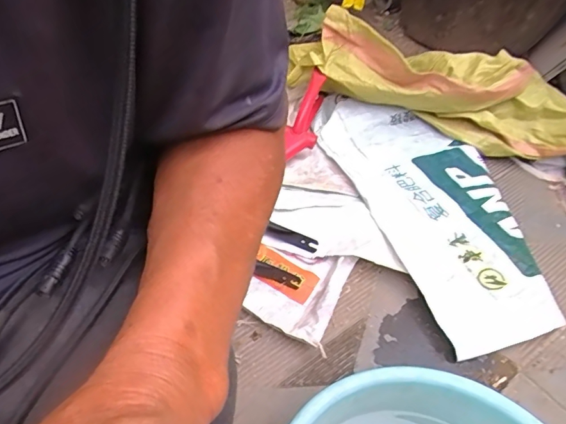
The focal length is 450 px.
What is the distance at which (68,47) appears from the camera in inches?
6.95

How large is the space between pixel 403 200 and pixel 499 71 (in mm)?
296

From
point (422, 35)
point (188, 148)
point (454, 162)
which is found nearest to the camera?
point (188, 148)

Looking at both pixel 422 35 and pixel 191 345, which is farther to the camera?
pixel 422 35

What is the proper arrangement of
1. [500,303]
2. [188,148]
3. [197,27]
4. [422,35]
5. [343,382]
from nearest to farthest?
[197,27], [188,148], [343,382], [500,303], [422,35]

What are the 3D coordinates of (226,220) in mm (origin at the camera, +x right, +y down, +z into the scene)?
(-30, 4, 233)

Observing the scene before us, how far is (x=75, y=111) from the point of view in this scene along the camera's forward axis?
200mm

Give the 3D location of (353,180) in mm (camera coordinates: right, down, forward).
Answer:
(145, -63, 975)

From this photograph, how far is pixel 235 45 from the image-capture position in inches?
9.35

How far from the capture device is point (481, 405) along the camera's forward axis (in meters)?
0.572

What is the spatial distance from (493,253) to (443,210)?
127 mm

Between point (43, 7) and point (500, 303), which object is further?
point (500, 303)

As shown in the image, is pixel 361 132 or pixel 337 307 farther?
pixel 361 132

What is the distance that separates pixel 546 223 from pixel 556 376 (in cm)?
31.0

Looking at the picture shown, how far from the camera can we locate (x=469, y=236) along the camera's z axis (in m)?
0.866

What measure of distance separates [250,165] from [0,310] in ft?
0.543

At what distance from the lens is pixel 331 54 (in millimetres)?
1064

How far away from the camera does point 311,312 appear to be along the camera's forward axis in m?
0.748

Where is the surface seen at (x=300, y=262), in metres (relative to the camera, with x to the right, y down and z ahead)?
(0.031, 0.096, 0.832)

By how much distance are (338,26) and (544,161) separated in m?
0.519

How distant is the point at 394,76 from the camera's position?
3.240 ft

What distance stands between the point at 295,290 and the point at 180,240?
23.11 inches

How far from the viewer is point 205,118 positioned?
0.248 meters
